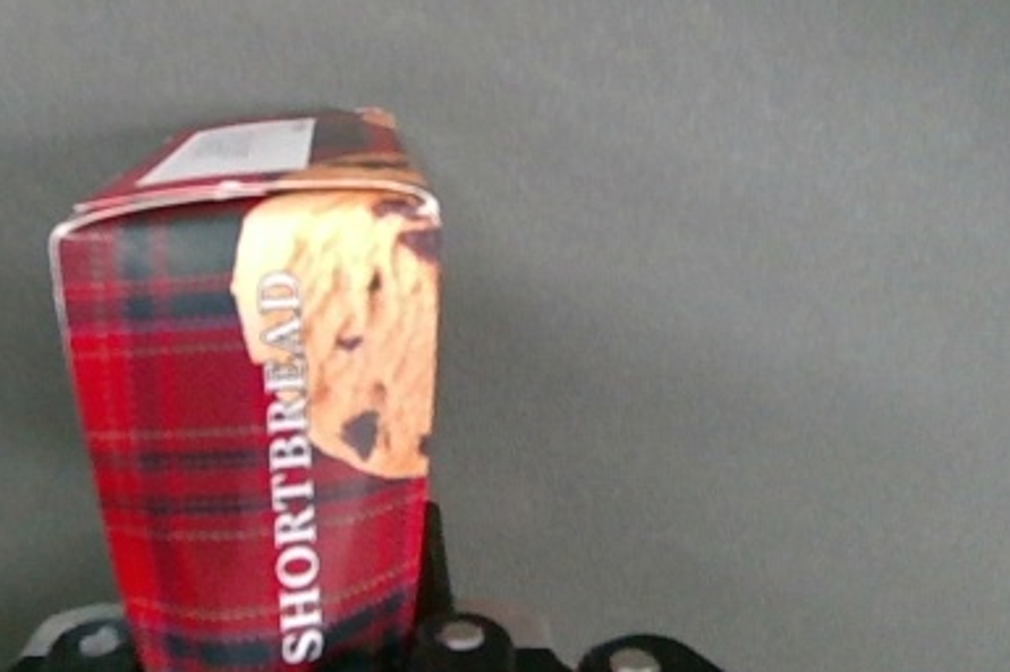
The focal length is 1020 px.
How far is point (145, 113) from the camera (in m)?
0.164
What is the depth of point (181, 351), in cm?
9.5
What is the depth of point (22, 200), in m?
0.162
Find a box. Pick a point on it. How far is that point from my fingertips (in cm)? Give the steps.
Where the fingertips would meet: at (295, 545), depth ≈ 16.3 cm
Box: at (249, 283), depth ≈ 9.3 cm
Forward = object depth - fingertip depth = 9.3 - 16.3 = -7.0 cm
Right of the fingertips ≈ 0.1 cm
Down from the fingertips ≈ -4.7 cm
Distance = √(forward² + right² + down²) = √((-7.0)² + 0.1² + (-4.7)²) = 8.4 cm
